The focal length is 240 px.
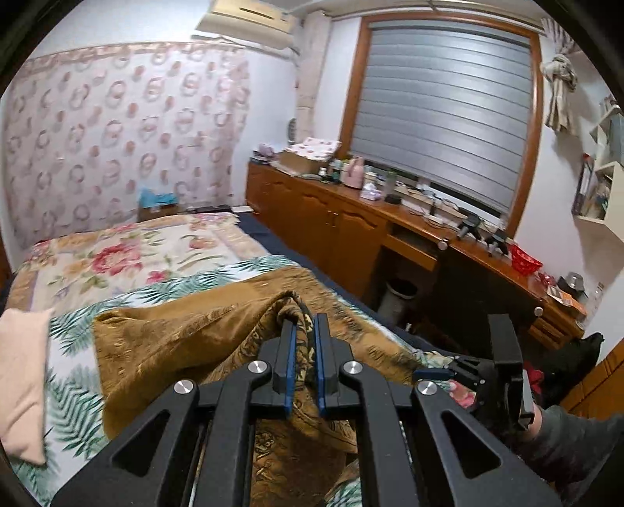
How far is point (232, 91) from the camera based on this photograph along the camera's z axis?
5.351ft

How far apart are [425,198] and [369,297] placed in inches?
30.32

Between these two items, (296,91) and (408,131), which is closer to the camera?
(408,131)

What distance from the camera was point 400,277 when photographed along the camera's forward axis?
5.351 ft

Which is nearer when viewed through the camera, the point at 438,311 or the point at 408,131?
the point at 438,311

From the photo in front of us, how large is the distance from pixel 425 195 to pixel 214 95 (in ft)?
6.015

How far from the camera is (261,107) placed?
6.163 ft

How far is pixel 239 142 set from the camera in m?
1.952

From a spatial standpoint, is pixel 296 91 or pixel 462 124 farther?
pixel 296 91

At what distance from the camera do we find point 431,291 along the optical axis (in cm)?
88.2

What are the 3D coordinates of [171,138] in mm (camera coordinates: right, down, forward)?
(-1081, -1013, 1554)

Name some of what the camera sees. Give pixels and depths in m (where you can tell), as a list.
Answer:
- brown patterned cloth (175, 343)
- shuttered window (440, 105)
- pale pink cushion (19, 382)
- leaf-print sheet (74, 394)
- bed (116, 254): 0.880 m

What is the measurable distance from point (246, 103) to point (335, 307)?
212.4cm

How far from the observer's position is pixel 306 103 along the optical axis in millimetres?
1811

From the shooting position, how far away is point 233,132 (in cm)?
185.0

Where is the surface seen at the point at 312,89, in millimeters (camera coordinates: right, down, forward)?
(68, -1543, 1742)

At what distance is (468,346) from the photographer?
791 mm

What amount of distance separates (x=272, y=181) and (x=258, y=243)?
923 mm
